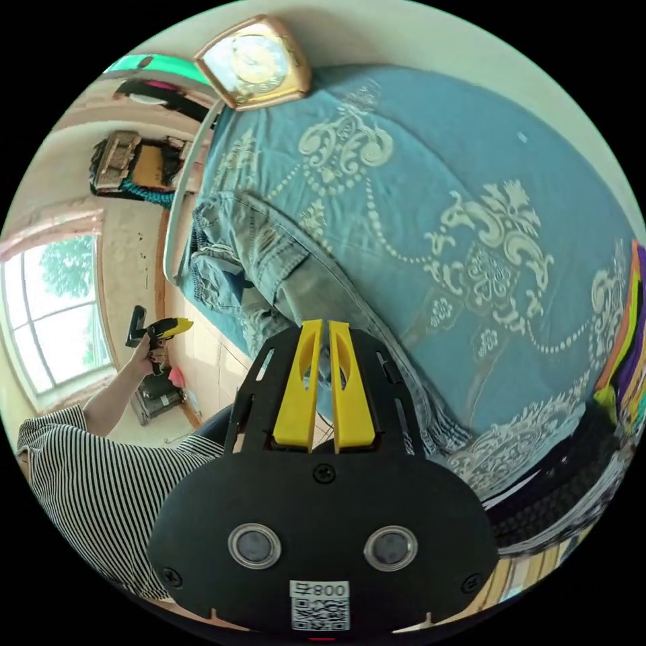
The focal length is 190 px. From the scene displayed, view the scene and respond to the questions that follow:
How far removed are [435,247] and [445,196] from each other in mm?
93

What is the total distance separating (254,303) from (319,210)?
247 millimetres

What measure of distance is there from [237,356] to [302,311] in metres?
1.264

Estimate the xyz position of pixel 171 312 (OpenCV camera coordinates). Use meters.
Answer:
(-2.094, -0.216, 2.043)

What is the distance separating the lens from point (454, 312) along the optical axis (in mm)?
277

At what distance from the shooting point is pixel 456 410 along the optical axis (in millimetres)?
303

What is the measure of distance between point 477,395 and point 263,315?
45.9cm

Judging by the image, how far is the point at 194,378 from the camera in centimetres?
205.4

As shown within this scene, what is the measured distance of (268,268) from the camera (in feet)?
1.330

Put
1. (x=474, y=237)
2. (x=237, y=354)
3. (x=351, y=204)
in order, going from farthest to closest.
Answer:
1. (x=237, y=354)
2. (x=351, y=204)
3. (x=474, y=237)

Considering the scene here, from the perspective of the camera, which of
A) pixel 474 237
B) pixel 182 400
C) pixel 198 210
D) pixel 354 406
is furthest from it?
pixel 182 400

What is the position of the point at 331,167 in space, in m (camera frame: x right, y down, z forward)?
(0.011, -0.329, 0.303)

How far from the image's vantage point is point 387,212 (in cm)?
28.5

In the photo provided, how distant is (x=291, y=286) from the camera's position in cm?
37.2

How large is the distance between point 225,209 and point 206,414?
2717mm

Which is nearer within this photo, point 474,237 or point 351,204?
point 474,237

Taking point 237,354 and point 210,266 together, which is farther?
point 237,354

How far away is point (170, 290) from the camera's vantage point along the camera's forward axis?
6.321 ft

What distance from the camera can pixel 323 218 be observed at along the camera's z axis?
1.113ft

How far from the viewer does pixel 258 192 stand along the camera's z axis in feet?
1.290

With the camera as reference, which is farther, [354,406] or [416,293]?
[416,293]

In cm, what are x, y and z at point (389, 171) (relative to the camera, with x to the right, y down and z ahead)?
(11.4, -28.4, 25.9)

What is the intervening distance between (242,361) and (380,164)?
1442mm
